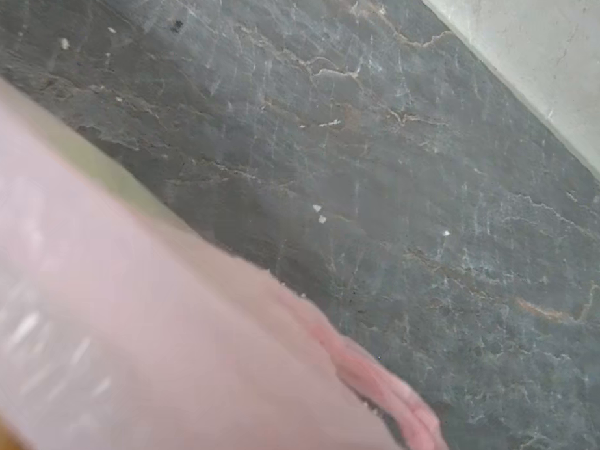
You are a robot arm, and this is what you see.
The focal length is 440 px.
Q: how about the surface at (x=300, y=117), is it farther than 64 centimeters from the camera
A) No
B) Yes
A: A) No
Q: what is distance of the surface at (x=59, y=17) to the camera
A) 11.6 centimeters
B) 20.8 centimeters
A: B) 20.8 centimeters
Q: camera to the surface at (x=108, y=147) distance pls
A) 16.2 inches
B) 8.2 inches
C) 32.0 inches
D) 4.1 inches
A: B) 8.2 inches
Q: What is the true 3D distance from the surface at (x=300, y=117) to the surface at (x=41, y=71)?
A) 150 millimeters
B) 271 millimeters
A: A) 150 millimeters
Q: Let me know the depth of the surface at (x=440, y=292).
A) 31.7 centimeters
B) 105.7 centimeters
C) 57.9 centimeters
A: A) 31.7 centimeters
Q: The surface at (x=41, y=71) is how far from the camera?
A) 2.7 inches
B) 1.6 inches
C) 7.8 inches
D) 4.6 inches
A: C) 7.8 inches
